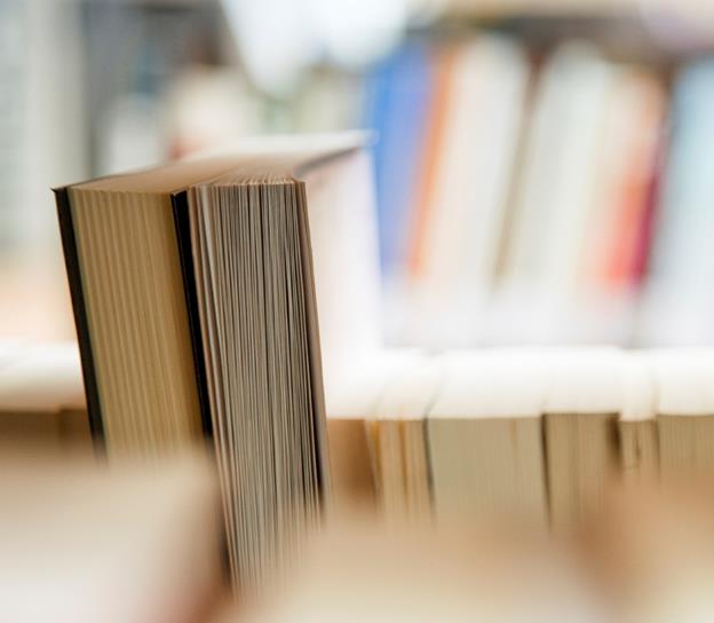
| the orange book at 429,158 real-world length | 189 mm. |
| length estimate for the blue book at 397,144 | 190 mm. |
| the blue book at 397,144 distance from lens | 1155 mm. |
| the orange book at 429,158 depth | 1151 mm. |
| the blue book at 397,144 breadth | 38 mm. |
